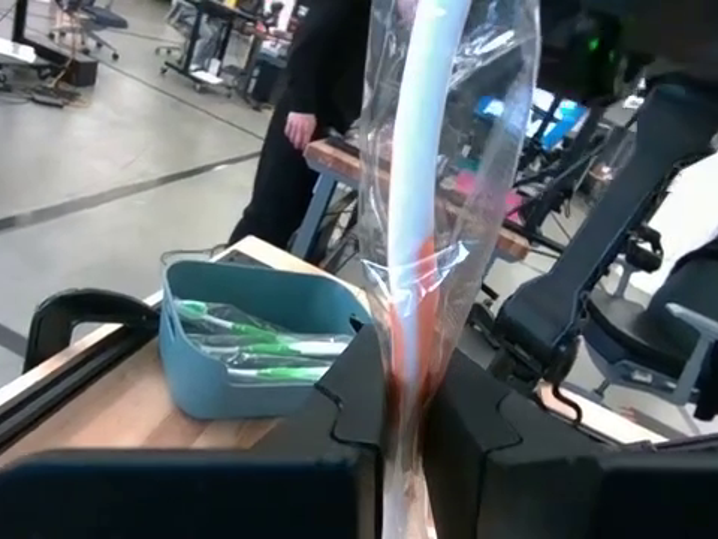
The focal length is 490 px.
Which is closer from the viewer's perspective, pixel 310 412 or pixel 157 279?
pixel 310 412

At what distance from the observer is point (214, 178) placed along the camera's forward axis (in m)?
3.380

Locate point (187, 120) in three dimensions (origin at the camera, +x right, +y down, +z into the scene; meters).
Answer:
(-1.547, -1.342, 4.347)

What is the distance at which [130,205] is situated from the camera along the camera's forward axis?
2.561 m

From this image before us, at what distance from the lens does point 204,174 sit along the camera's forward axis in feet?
11.084

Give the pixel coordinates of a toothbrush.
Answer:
(428, 178)

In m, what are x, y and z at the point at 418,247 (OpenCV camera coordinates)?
(0.010, -0.004, 0.082)

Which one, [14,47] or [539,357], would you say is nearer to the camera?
[539,357]

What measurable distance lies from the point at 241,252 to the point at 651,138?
497 mm

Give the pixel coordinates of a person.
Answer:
[319, 90]

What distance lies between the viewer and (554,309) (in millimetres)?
521

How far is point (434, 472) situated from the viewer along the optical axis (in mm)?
79

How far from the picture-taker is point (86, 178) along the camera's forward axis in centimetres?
261.7

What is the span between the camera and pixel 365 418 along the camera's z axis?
0.214 ft

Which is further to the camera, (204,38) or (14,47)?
(204,38)

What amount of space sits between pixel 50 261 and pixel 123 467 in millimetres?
2226

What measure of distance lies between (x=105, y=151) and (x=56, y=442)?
3.175 m

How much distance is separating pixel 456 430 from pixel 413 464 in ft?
0.077

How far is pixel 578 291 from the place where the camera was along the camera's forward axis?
1.672 feet
